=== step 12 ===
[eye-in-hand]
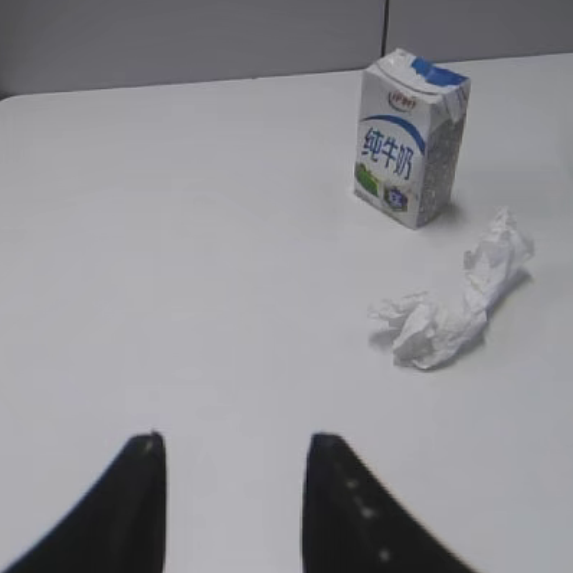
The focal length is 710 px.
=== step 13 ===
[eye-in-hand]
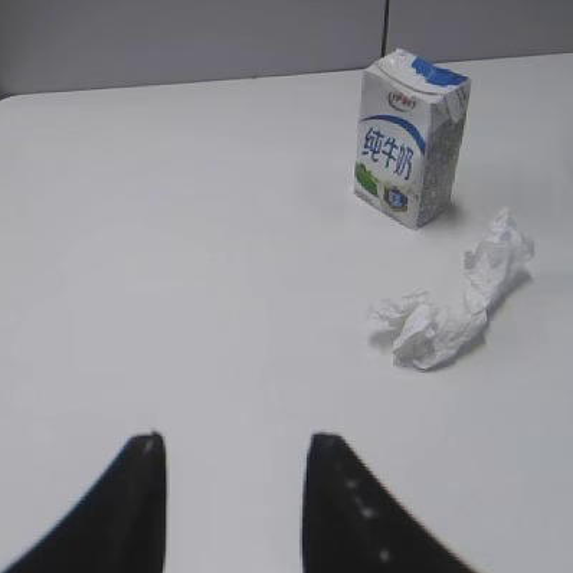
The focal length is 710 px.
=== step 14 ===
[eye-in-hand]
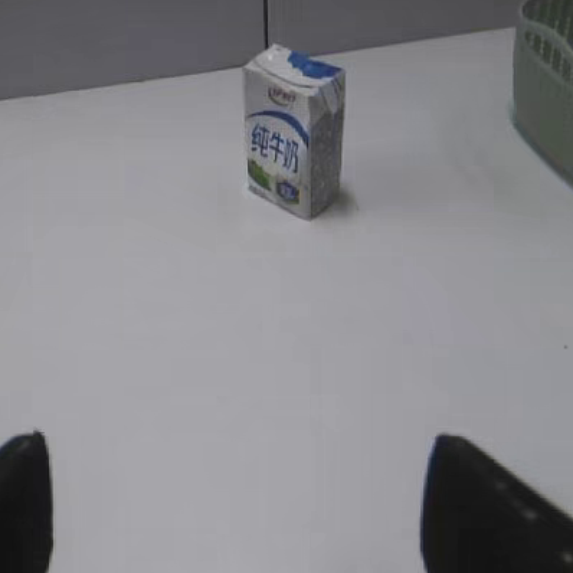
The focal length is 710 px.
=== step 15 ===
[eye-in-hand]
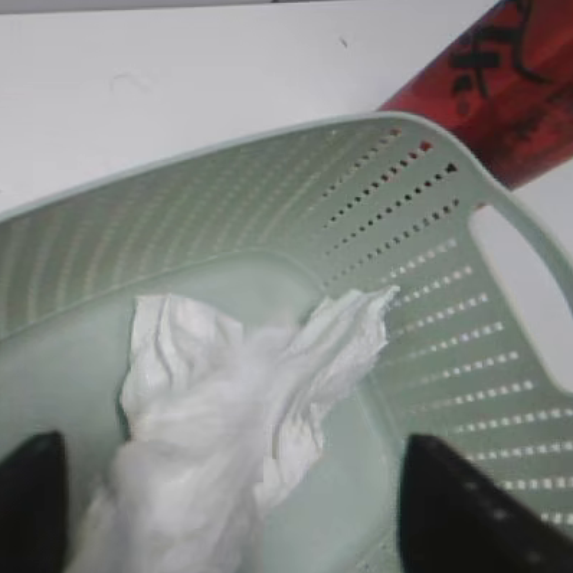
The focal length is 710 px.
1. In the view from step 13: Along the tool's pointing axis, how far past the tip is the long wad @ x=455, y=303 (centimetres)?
approx. 32.5 centimetres
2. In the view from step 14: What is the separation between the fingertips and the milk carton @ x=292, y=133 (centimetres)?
approx. 39.0 centimetres
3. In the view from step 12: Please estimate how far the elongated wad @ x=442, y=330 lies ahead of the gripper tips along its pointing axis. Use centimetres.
approx. 29.4 centimetres
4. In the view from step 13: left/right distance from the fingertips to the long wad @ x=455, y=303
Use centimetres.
right 14.9 centimetres
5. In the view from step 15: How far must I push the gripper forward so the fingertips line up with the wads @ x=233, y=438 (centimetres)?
approx. 10.8 centimetres
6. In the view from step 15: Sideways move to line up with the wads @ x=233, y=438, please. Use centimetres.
right 0.3 centimetres
